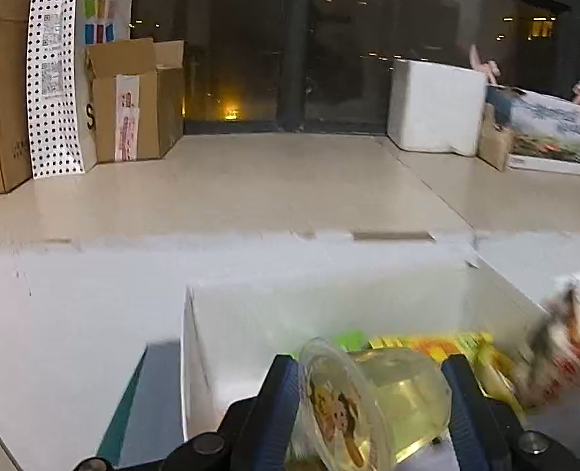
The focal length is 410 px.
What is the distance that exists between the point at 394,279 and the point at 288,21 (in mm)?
673

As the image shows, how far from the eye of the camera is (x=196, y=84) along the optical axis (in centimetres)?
86.9

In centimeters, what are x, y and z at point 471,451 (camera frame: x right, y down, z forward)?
(3.9, 4.9, 7.6)

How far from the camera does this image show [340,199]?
503 mm

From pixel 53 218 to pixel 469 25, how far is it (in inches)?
36.75

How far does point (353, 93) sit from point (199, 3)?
41.8cm

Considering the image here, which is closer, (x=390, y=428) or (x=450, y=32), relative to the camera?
(x=390, y=428)

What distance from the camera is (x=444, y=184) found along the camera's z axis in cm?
57.3

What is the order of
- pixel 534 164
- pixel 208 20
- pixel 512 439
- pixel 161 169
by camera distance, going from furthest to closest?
pixel 208 20, pixel 534 164, pixel 161 169, pixel 512 439

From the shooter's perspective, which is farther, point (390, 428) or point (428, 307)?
point (428, 307)

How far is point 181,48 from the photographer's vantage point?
805 mm

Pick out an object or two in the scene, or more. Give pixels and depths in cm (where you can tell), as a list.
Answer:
- white box (220,331): 36.0 cm
- jelly cup (373,417)

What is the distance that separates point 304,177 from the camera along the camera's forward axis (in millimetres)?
581

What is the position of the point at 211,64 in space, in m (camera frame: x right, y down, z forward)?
(-0.189, -0.381, 0.853)

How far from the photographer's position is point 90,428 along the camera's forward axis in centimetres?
51.2

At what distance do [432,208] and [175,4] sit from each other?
2.391 ft

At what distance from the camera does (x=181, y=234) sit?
16.06 inches

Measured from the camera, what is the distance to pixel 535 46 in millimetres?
837
